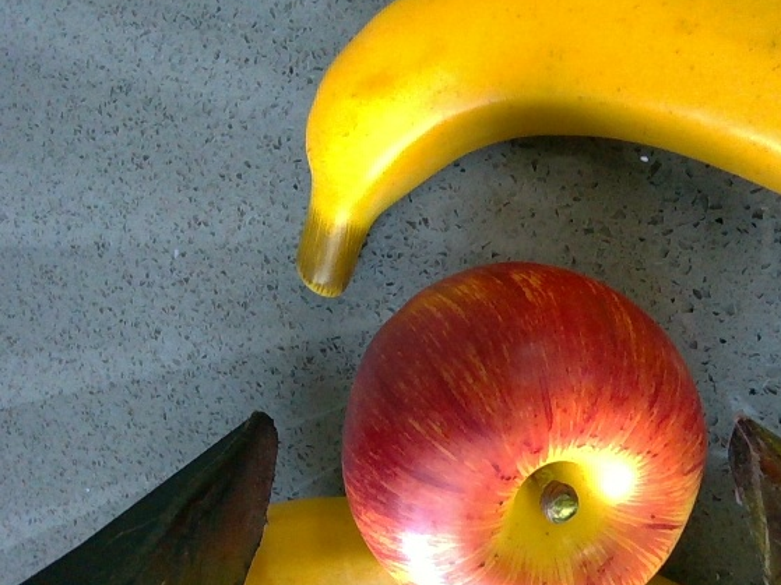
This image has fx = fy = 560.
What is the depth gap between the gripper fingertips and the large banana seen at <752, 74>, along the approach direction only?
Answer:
29 millimeters
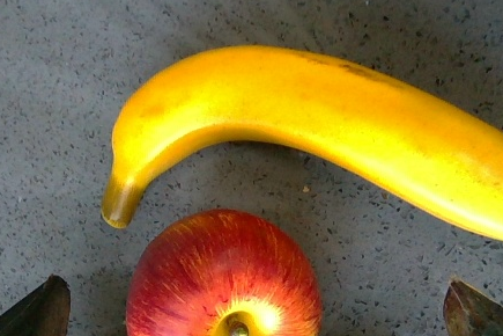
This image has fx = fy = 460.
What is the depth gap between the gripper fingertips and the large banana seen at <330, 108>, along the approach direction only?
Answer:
85 millimeters
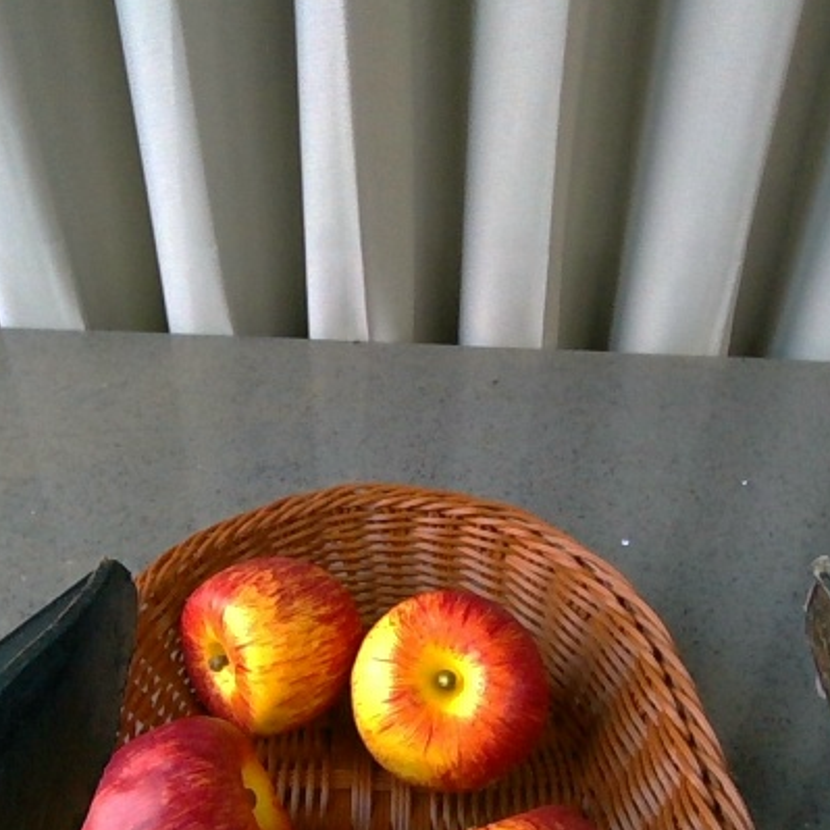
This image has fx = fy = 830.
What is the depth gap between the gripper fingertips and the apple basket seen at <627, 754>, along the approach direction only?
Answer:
125 millimeters
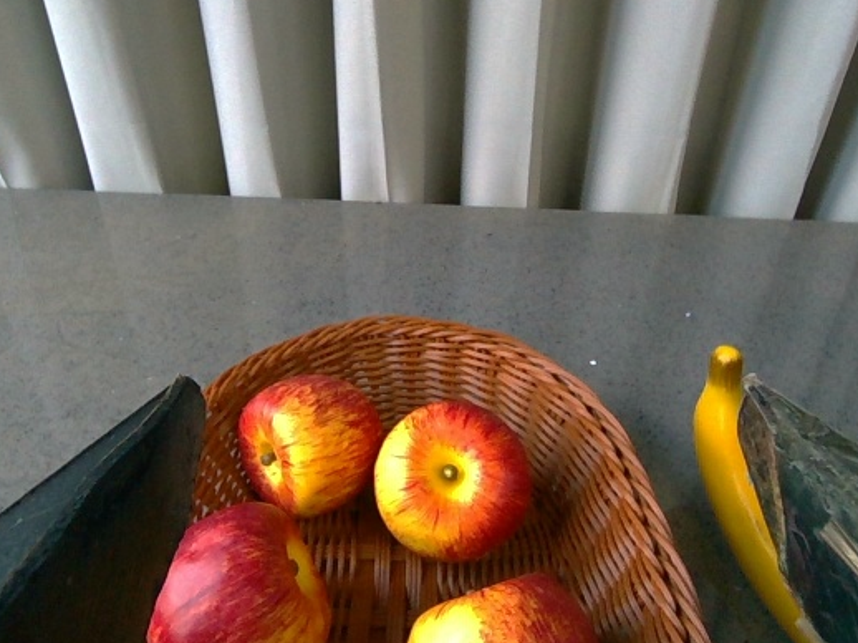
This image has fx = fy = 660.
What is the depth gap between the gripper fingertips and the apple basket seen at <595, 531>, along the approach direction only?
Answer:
125 millimeters
